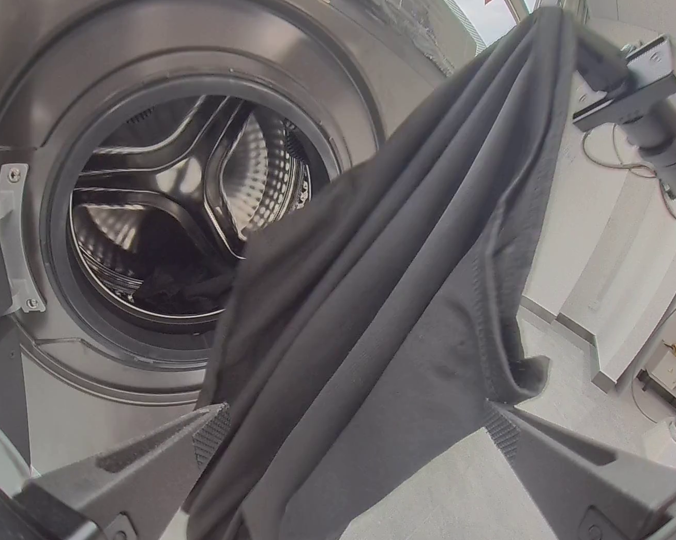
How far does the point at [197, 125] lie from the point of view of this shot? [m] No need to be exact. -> Relative to the camera, the point at [197, 125] sits at a depth of 0.41 m.
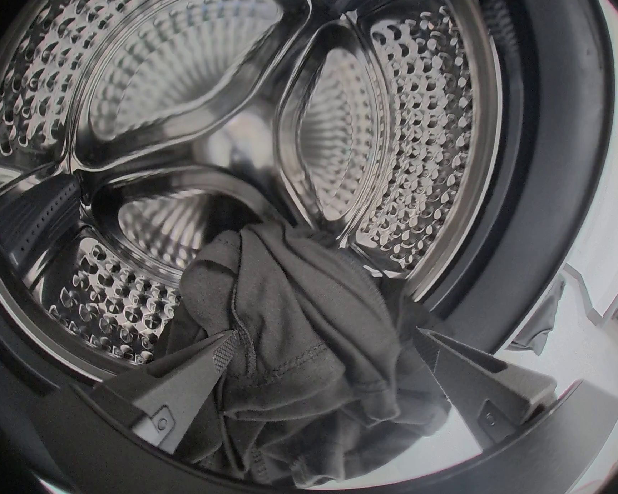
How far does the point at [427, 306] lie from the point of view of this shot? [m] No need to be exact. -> Relative to the camera, the point at [427, 306] sits at a depth of 0.14 m.
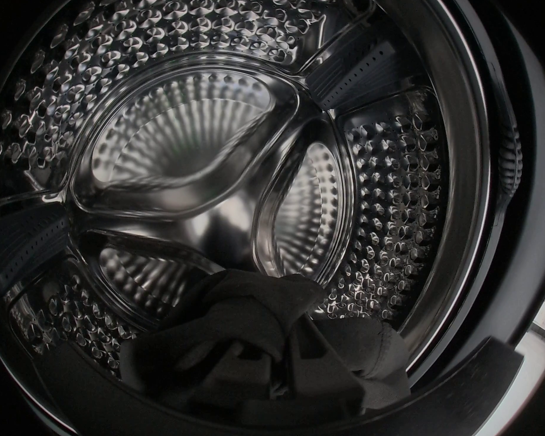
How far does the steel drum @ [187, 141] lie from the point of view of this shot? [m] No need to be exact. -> Relative to the camera, the steel drum @ [187, 141] sits at a depth of 0.18 m.
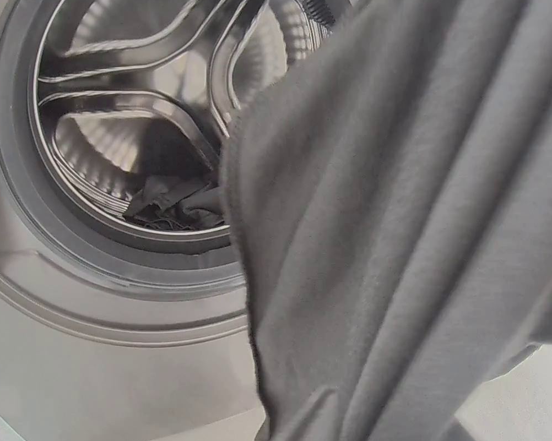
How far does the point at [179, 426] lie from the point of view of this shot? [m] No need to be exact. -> Relative to the camera, the point at [179, 426] sits at a depth of 0.38 m.
